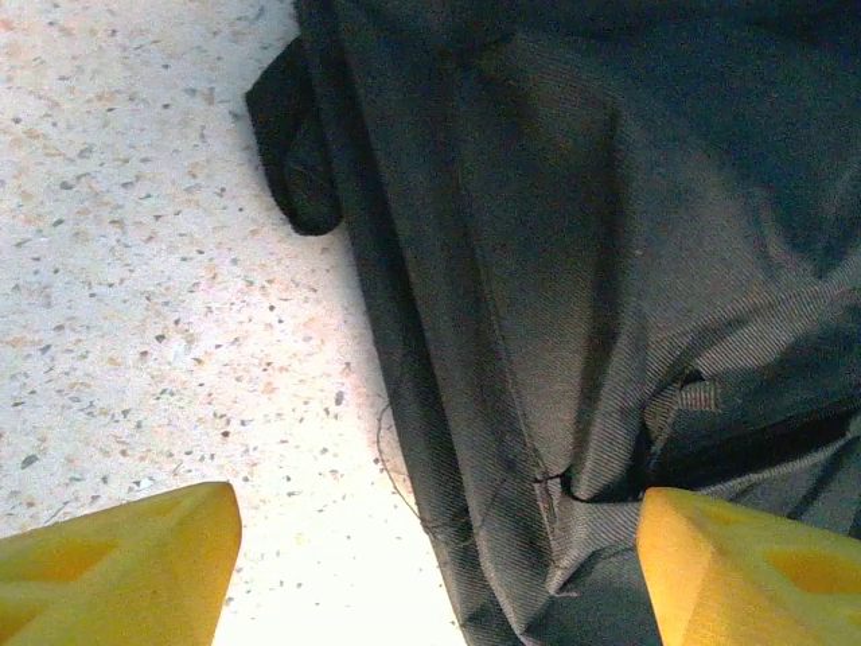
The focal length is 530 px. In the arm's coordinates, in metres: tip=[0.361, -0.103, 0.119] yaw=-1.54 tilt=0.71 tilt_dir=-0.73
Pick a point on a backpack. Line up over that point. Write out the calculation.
Backpack: pixel (596, 201)
Spot straight below the gripper: (284, 423)
Offset right in the picture ≈ 0.064 m
Offset up in the picture ≈ 0.069 m
Picture right, in the arm's axes = (cos(yaw), sin(yaw)) = (cos(-1.54), sin(-1.54)) = (0.031, -1.000)
Picture up, in the arm's axes = (-sin(yaw), cos(yaw)) = (1.000, 0.031)
Move = offset right × picture right + offset up × picture up = 0.064 × (0.031, -1.000) + 0.069 × (1.000, 0.031) = (0.071, -0.062) m
Target = tip + move = (0.361, -0.103) + (0.071, -0.062) = (0.432, -0.165) m
Length of the move = √(0.071² + (-0.062)²) = 0.094 m
Lined up before moving (within 0.02 m)? 0.094 ≥ 0.02, so no
